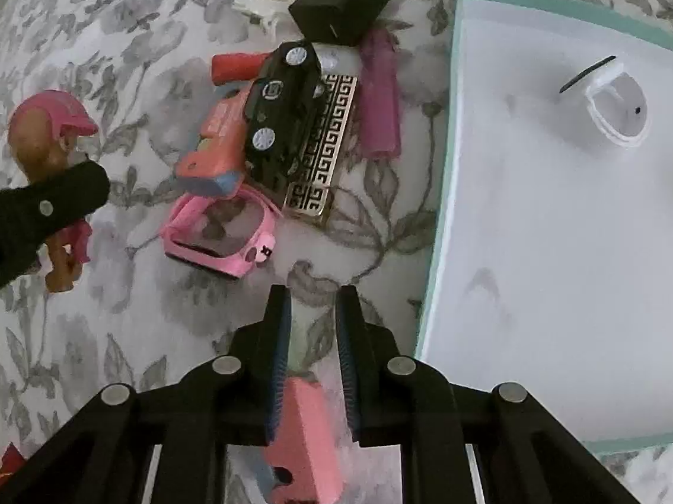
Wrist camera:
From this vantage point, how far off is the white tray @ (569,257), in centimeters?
I'd say 14.2 centimeters.
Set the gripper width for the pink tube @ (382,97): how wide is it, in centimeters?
Just about 2.1 centimeters.
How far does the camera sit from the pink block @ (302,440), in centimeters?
I'd say 13.0 centimeters.
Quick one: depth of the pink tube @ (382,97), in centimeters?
18.5 centimeters from the camera.
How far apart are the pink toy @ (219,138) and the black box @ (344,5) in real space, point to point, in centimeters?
Around 9.8 centimeters, point to point.
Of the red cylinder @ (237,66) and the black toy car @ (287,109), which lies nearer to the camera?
That's the black toy car.
